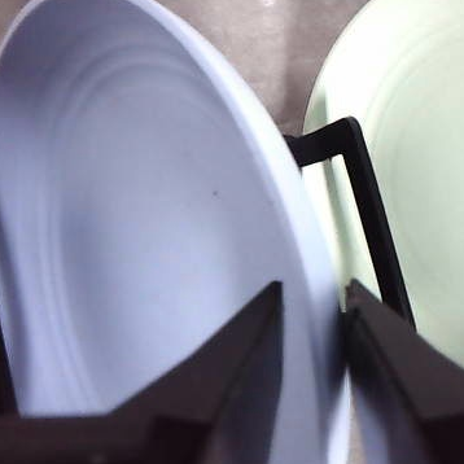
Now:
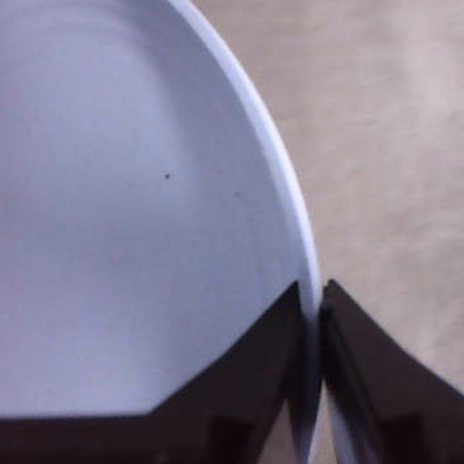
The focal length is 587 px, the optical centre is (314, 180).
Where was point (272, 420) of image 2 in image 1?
on the gripper
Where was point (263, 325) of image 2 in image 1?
on the gripper
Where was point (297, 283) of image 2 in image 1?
on the gripper
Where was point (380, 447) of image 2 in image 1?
on the gripper
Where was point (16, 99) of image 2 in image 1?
out of view
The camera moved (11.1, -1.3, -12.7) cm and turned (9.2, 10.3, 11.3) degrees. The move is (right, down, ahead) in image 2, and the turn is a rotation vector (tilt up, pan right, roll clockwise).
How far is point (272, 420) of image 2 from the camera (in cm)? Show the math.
Match in image 1: it moves with the camera, so can't triangulate
Depth ≈ 8.6 cm
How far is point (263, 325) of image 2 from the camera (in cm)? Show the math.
Match in image 1: it moves with the camera, so can't triangulate
Depth ≈ 10.6 cm
